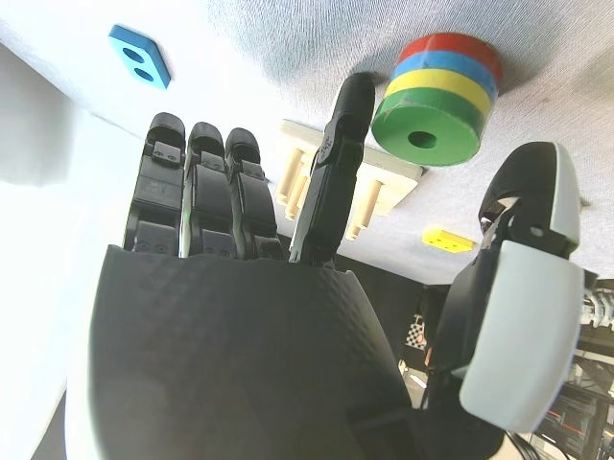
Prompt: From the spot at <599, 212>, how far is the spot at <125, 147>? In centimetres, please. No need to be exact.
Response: 50 cm

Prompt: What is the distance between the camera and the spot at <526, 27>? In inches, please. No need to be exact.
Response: 4 in

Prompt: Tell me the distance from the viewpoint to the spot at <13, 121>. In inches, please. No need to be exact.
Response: 13 in

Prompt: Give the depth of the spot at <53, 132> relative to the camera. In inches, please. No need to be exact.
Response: 14 in

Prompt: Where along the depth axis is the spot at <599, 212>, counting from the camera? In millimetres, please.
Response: 207 mm

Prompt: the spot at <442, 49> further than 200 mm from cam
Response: Nope

